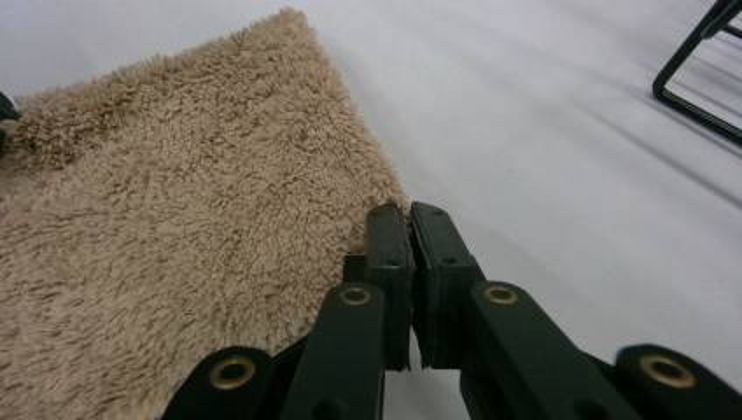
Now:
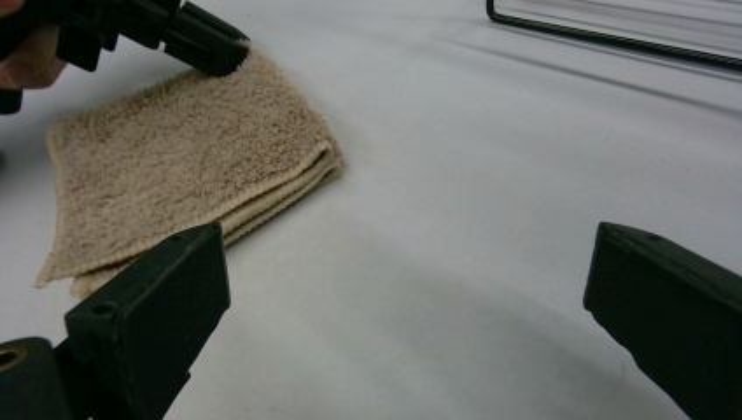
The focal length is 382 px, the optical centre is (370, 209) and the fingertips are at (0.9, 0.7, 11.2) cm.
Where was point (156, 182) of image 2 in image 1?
[146, 278]
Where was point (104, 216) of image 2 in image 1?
[53, 321]
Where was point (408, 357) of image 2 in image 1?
out of view
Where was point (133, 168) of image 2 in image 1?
[106, 241]
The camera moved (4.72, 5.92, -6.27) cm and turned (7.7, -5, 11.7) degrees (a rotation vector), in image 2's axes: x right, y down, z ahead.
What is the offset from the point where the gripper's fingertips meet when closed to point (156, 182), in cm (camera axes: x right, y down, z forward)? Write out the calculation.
Match in image 1: (146, 278)
Lens distortion: small
With the camera's turn undone = (146, 278) rotated by (-7.7, 5, -11.7) degrees = (204, 369)
Disparity in y = 369 - 182 = 187 px
Pixels from centre = 369 - 209 = 160 px
Depth = (focal length * move down - pixels from centre * move ahead) / disparity = (382 * 5.92 - 160 * (-6.27)) / 187 = (2261.44 - (-1003.2)) / 187 = 3264.64 / 187 = 17.5 cm
Right of the camera = (x - centre x) * depth / focal length = (156 - 370) * 17.5 / 382 = -9.8 cm
Down from the camera = (y - centre y) * depth / focal length = (182 - 209) * 17.5 / 382 = -1.2 cm
Offset = (right, down, depth) - fingertips = (-9.8, -1.2, 17.5) - (0.9, 0.7, 11.2) = (-10.7, -1.9, 6.3) cm
If I closed now, would that point be between the fingertips? no
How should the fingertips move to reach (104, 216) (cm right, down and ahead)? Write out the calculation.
Match in image 1: (53, 321)
Lens distortion: small
With the camera's turn undone = (53, 321) rotated by (-7.7, 5, -11.7) degrees = (122, 430)
Disparity in y = 430 - 216 = 214 px
Pixels from centre = 430 - 209 = 221 px
Depth = (focal length * move down - pixels from centre * move ahead) / disparity = (382 * 5.92 - 221 * (-6.27)) / 214 = (2261.44 - (-1385.67)) / 214 = 3647.11 / 214 = 17.0 cm
Right of the camera ~ -12.0 cm
Down from the camera ~ 0.3 cm
Offset = (right, down, depth) - fingertips = (-12.0, 0.3, 17.0) - (0.9, 0.7, 11.2) = (-12.9, -0.4, 5.8) cm
If I closed now, would that point be between the fingertips? no
